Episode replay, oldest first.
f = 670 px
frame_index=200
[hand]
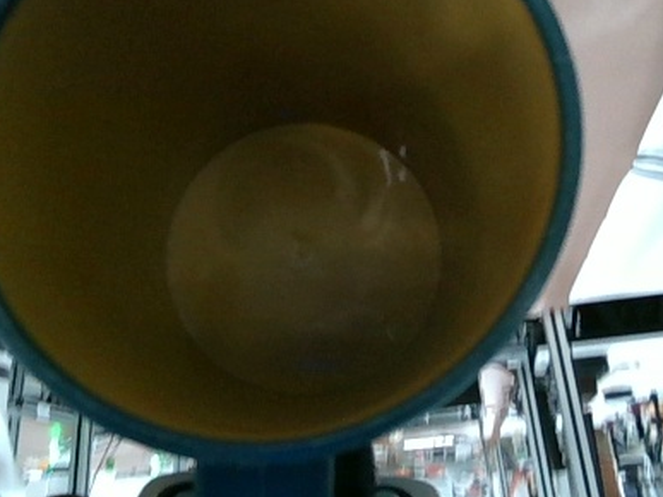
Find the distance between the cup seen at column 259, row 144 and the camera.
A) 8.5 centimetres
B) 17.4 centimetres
B)

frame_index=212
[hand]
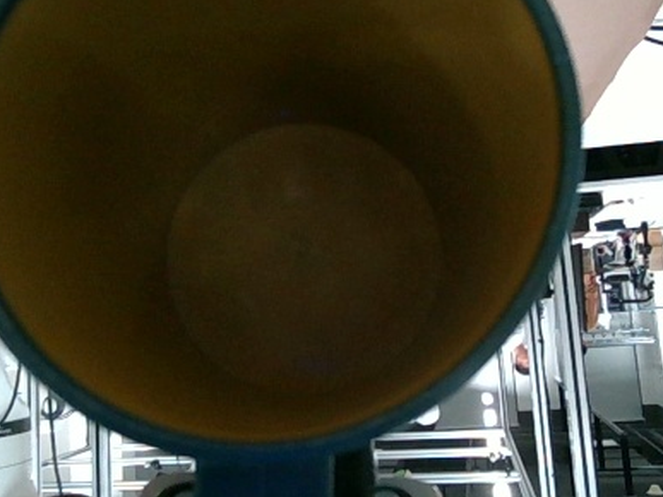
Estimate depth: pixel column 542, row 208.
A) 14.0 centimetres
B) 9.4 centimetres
B)

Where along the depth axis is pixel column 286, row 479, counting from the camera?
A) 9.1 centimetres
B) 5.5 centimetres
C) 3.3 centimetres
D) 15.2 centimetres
A)

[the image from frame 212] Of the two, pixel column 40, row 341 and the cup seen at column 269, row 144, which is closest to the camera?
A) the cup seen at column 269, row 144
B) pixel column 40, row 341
B)

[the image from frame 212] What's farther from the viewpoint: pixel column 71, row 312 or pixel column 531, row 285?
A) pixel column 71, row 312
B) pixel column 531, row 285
A)

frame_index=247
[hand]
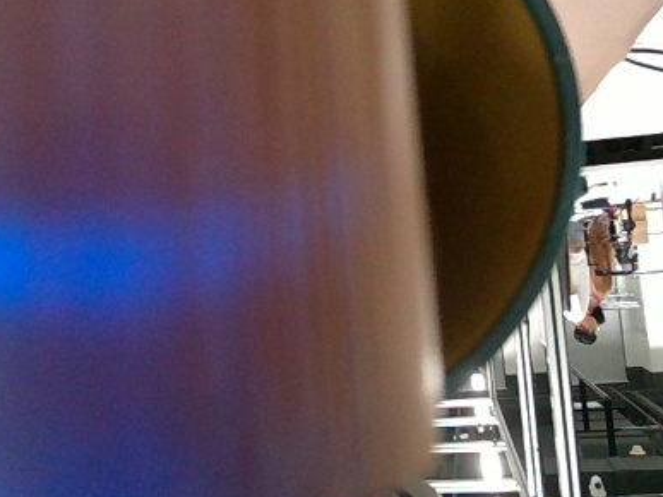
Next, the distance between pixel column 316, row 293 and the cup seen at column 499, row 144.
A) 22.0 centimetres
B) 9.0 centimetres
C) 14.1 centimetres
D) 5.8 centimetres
D)

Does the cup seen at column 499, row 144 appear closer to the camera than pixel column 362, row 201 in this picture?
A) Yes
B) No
B)

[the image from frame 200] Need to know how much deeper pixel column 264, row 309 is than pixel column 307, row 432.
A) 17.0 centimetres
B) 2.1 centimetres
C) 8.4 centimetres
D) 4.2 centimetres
C)

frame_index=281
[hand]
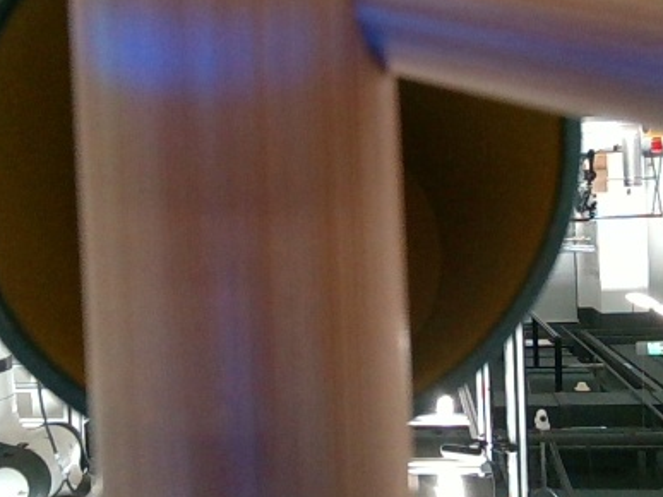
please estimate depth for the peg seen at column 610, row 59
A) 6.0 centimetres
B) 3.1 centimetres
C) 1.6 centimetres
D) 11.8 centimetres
A)

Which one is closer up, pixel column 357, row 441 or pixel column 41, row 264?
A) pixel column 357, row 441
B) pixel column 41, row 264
A)

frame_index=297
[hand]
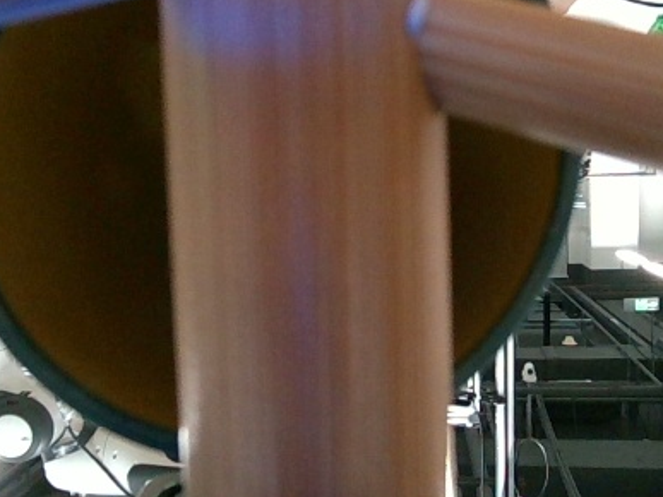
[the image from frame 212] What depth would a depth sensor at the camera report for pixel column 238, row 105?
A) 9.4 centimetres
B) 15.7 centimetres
B)

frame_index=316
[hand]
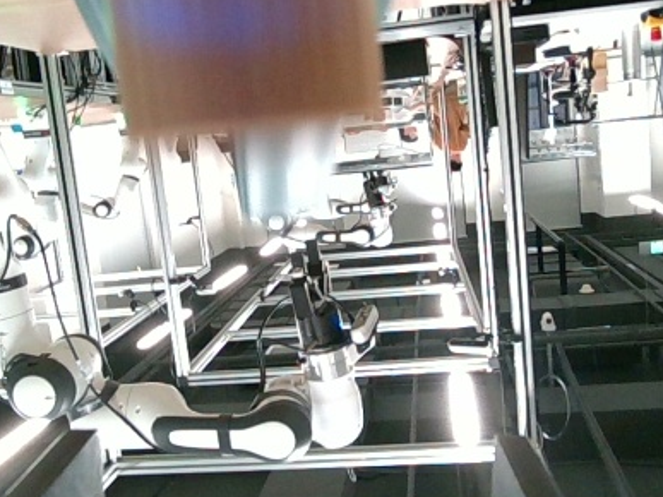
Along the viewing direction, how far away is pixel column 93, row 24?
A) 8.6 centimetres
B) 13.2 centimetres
B)

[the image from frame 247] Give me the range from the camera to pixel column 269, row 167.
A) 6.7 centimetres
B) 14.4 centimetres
A)

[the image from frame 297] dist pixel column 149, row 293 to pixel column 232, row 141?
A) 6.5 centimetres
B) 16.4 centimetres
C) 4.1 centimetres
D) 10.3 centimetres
A)

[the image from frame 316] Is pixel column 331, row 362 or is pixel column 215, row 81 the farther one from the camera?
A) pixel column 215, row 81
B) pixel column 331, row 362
B)

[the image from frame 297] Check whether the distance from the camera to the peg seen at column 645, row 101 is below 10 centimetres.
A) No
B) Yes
B)

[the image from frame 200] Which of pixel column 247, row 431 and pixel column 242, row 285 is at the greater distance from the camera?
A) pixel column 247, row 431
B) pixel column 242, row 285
B)

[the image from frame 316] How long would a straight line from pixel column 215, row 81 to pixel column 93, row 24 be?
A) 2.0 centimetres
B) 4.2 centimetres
B)

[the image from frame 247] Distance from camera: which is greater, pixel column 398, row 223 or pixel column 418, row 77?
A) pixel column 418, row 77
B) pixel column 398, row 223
A)

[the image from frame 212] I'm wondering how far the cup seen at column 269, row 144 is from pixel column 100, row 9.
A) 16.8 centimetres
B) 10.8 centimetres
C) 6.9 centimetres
C)

